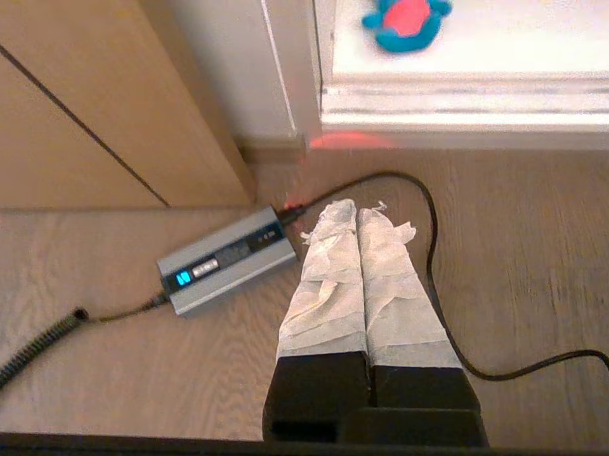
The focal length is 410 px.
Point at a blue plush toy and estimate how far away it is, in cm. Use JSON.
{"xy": [406, 19], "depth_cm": 67.1}
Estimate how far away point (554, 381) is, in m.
0.610
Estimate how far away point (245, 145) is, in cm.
73.6
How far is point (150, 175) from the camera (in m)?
0.621
